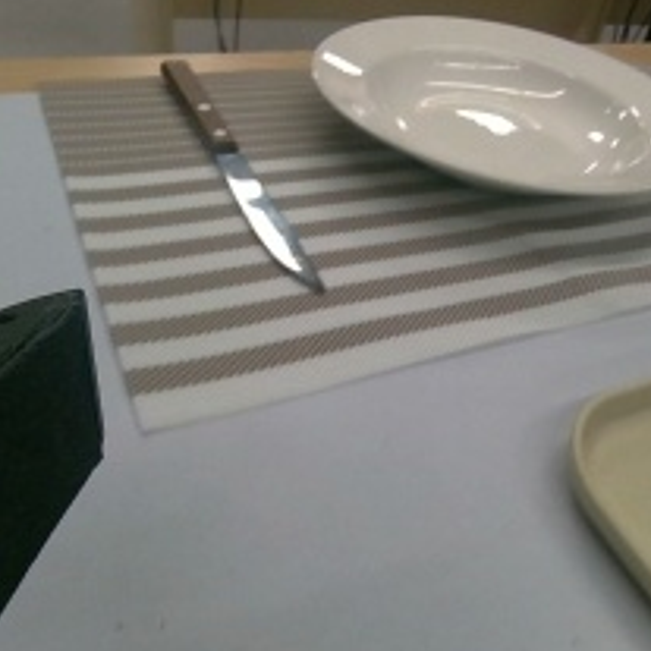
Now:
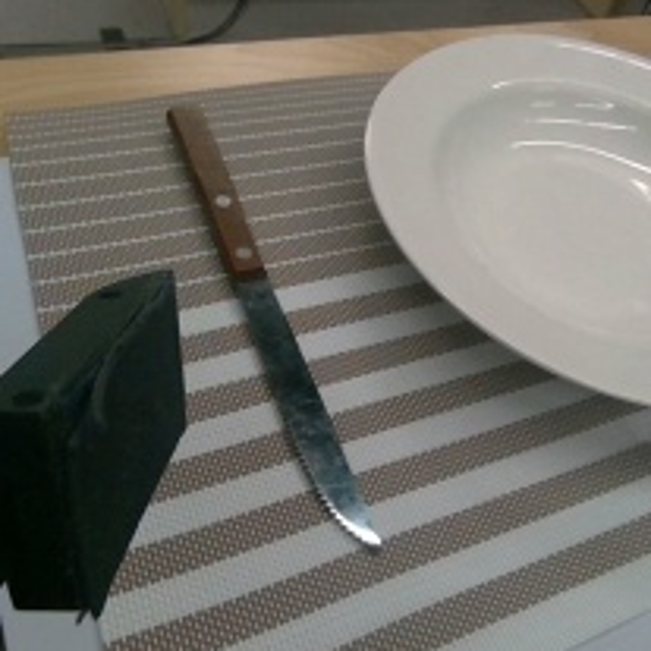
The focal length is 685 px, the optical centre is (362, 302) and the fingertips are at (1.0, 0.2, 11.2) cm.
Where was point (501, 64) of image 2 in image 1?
[422, 34]
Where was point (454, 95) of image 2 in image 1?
[384, 49]
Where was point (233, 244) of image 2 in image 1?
[211, 128]
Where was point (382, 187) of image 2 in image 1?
[329, 88]
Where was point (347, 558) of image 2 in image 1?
[298, 295]
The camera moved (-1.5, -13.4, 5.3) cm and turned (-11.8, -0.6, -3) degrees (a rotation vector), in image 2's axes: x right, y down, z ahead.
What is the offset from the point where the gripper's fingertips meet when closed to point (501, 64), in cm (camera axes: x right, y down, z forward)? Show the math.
In image 1: (422, 34)
Lens distortion: small
Without the rotation = (422, 34) rotated by (11.8, 0.6, 3) degrees = (456, -142)
Shift in y = -142 - 64 = -206 px
Pixels from centre = -142 - 302 = -444 px
Depth = (focal length * move down - pixels from centre * move ahead) / shift = (685 * (-13.4) - (-444) * 5.3) / (-206) = (-9179 - (-2353.2)) / (-206) = -6825.8 / (-206) = 33.1 cm
Right of the camera = (x - centre x) * depth / focal length = (501 - 362) * 33.1 / 685 = 6.7 cm
Down from the camera = (y - centre y) * depth / focal length = (64 - 302) * 33.1 / 685 = -11.5 cm
From the fingertips = (right, down, depth) - fingertips = (6.7, -11.5, 33.1) - (1.0, 0.2, 11.2) = (5.7, -11.7, 21.9) cm
Between the fingers? no
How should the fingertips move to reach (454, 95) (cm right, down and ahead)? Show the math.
In image 1: (384, 49)
Lens distortion: small
Without the rotation = (384, 49) rotated by (11.8, 0.6, 3) degrees = (413, -125)
Shift in y = -125 - 95 = -220 px
Pixels from centre = -125 - 302 = -427 px
Depth = (focal length * move down - pixels from centre * move ahead) / shift = (685 * (-13.4) - (-427) * 5.3) / (-220) = (-9179 - (-2263.1)) / (-220) = -6915.9 / (-220) = 31.4 cm
Right of the camera = (x - centre x) * depth / focal length = (454 - 362) * 31.4 / 685 = 4.2 cm
Down from the camera = (y - centre y) * depth / focal length = (95 - 302) * 31.4 / 685 = -9.5 cm
From the fingertips = (right, down, depth) - fingertips = (4.2, -9.5, 31.4) - (1.0, 0.2, 11.2) = (3.2, -9.7, 20.2) cm
Between the fingers? no
